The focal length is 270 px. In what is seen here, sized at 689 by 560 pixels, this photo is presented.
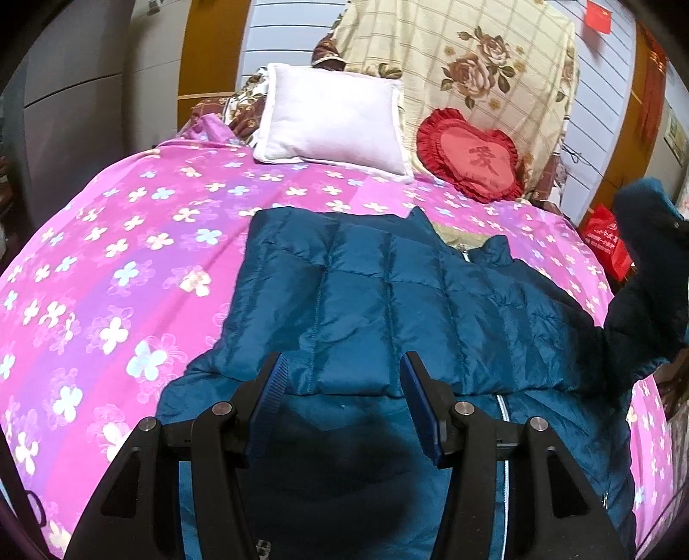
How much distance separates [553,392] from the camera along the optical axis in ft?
0.675

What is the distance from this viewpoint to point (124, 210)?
321 mm

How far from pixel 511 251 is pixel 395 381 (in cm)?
45.4

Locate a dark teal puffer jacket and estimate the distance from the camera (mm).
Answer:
[388, 302], 227 mm

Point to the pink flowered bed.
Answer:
(108,280)

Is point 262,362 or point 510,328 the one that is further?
point 510,328

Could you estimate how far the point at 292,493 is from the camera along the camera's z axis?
120mm

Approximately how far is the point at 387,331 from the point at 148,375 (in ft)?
0.673

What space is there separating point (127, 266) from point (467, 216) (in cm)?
63.7

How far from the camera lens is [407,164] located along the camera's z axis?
66.5 cm

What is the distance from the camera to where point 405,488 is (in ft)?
0.429

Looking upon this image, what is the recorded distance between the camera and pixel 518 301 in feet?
0.871

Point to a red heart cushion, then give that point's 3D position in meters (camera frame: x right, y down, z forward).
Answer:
(474, 155), at (0.450, -0.464, 0.758)

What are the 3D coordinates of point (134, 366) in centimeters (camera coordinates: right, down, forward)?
(-18.1, 6.7, 16.8)

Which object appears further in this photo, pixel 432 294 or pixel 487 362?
pixel 432 294

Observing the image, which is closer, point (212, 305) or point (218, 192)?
point (212, 305)

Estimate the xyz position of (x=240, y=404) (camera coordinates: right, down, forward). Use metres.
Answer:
(-0.036, 0.039, 0.079)

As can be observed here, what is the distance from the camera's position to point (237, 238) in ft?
1.049

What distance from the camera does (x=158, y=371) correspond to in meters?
0.175

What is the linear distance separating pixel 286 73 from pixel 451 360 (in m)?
0.812

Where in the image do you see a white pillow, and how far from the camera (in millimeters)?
(336, 116), 567 millimeters
